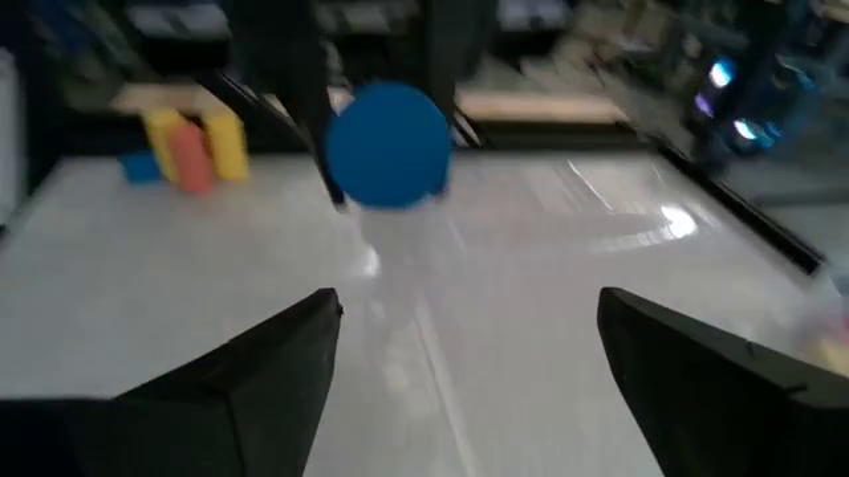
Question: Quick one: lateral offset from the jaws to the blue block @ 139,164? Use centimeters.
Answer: 28.1 cm left

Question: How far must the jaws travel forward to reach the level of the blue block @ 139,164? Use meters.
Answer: 0.307 m

